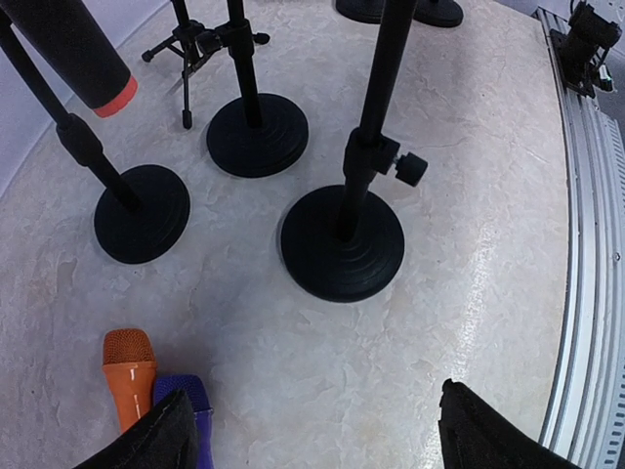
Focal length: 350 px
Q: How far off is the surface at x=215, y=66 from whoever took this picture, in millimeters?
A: 424 mm
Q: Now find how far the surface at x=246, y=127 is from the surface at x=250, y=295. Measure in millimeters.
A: 176 mm
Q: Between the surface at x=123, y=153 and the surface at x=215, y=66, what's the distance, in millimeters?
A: 173 mm
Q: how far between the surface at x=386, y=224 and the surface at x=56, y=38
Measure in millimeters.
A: 289 mm
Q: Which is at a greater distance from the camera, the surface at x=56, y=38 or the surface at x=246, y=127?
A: the surface at x=246, y=127
